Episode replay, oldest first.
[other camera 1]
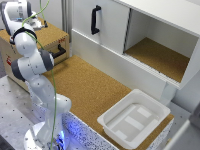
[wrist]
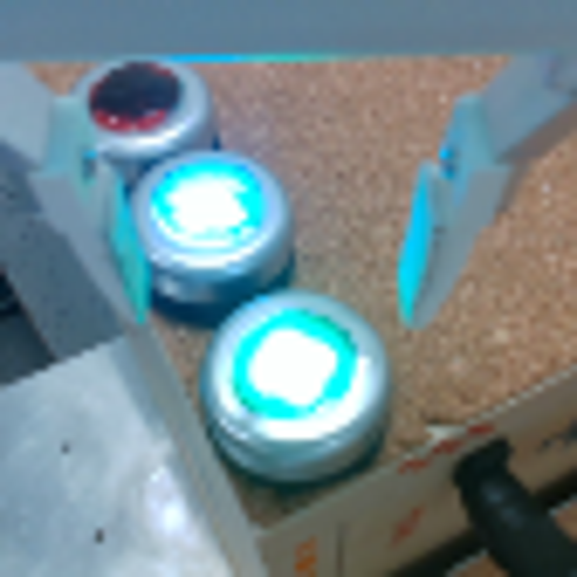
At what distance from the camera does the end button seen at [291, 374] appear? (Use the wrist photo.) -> Depth: 246 millimetres.
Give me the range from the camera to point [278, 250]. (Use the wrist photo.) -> 289 millimetres, roughly.
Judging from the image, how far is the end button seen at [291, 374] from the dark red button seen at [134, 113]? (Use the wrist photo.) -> 151 millimetres or so.
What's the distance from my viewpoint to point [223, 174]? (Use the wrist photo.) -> It's 295 millimetres away.
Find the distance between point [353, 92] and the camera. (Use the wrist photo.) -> About 386 millimetres from the camera.
